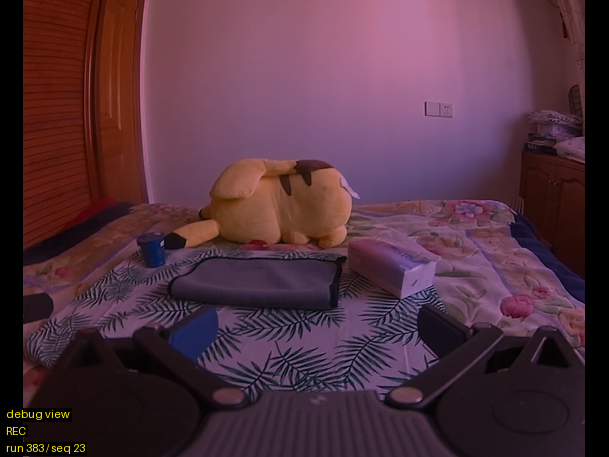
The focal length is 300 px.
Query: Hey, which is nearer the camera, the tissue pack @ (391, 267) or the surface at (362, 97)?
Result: tissue pack @ (391, 267)
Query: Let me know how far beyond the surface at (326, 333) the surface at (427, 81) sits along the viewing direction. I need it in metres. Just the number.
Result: 1.06
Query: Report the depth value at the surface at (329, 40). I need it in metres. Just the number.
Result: 1.47
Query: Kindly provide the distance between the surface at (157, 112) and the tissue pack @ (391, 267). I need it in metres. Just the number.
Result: 1.90
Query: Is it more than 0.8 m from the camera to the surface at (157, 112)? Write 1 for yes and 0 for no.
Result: 1
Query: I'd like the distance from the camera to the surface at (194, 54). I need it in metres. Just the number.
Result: 1.60
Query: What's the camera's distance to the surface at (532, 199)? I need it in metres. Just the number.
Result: 1.36
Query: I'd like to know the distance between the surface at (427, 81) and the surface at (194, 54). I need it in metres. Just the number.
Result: 1.42
